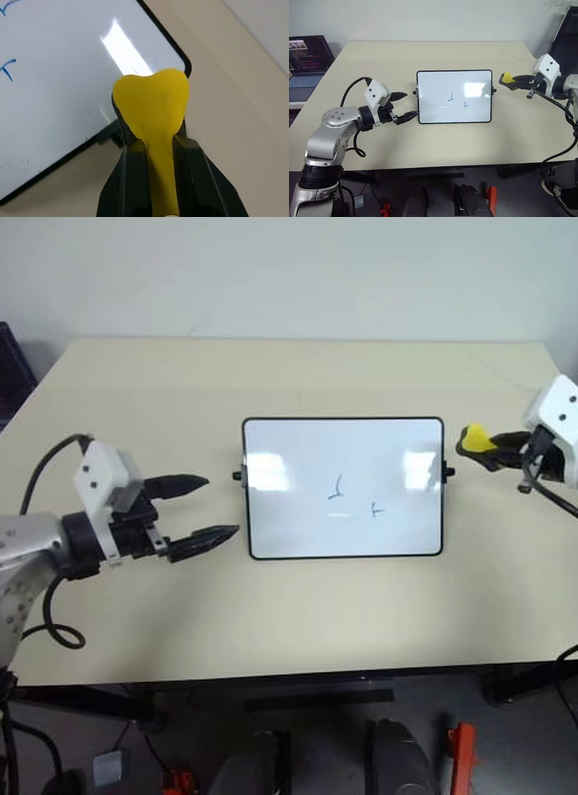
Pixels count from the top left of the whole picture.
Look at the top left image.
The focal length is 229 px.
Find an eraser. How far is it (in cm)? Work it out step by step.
Location: (154, 107)
Edges: (148, 75), (170, 214)
Apparent span = √((170 - 148)² + (214 - 75)²) = 141 px
Actual span ≈ 6.1 cm
Depth = focal length × actual span / apparent span = 229 × 6.1 / 141 = 9.9 cm
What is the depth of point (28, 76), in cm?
20.2
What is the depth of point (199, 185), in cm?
6.6
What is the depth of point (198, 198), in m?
0.063
